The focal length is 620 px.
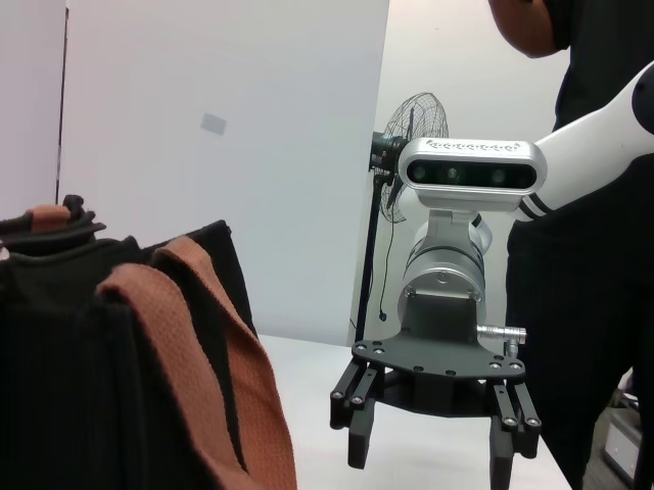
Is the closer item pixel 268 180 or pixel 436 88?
pixel 268 180

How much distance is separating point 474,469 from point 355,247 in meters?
0.34

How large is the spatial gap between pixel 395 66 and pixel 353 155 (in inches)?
61.44

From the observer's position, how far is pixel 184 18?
76.3 centimetres

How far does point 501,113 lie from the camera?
2244 mm

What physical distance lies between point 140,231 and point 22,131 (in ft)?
0.59

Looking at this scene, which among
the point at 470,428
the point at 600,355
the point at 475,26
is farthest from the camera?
the point at 475,26

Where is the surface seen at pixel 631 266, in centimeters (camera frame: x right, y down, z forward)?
(38.7, 2.4, 78.2)

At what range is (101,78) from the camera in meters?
0.78

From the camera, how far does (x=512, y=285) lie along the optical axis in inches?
36.07

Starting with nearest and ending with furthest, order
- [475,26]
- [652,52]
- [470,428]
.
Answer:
[470,428]
[652,52]
[475,26]

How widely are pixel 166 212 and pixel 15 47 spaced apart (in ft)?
0.82

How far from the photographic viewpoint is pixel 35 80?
0.73 meters

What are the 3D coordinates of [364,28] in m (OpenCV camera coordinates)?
(0.053, -0.264, 0.751)

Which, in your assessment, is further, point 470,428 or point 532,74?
point 532,74

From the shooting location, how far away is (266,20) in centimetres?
75.6

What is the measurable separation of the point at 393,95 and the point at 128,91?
1.59 metres

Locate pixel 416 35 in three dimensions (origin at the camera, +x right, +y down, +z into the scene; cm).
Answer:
(33.9, -75.0, 220.7)

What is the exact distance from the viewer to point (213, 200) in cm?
79.7

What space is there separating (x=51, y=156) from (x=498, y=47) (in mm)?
1813

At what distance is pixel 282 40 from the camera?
0.76m

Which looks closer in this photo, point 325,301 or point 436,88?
point 325,301

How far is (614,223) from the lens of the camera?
777 millimetres
